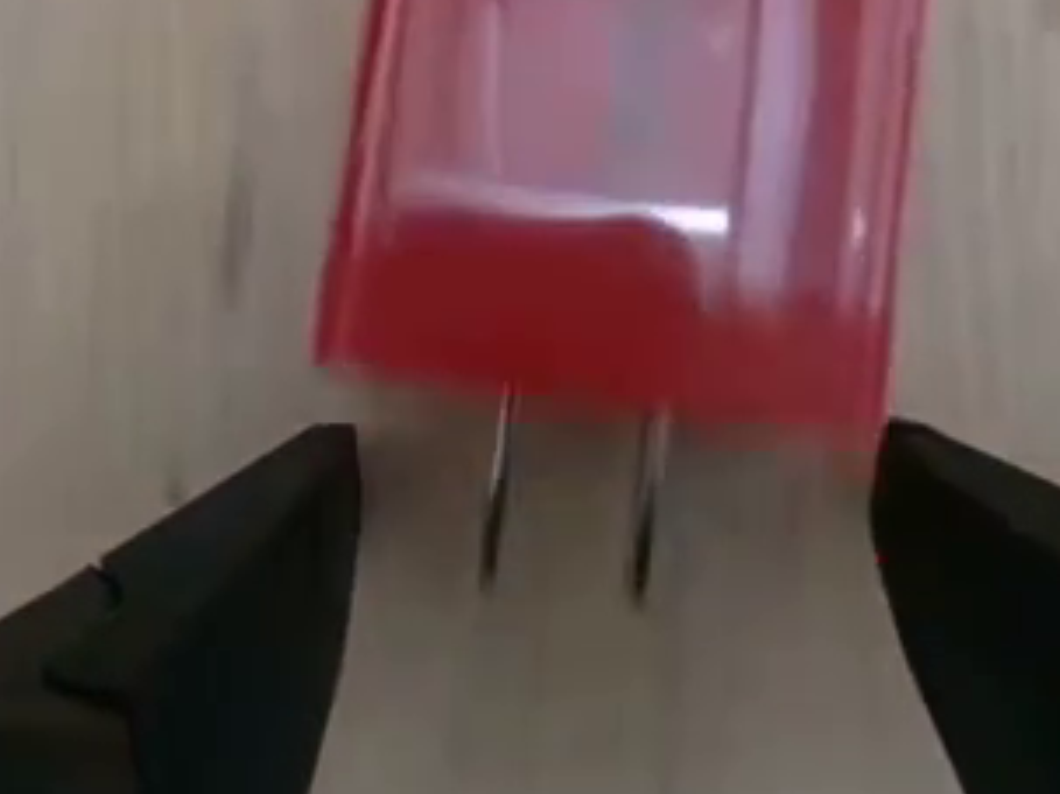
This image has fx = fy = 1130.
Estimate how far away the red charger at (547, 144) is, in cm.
8.8
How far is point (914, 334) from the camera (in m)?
0.114
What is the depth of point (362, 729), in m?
0.110
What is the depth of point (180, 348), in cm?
11.3
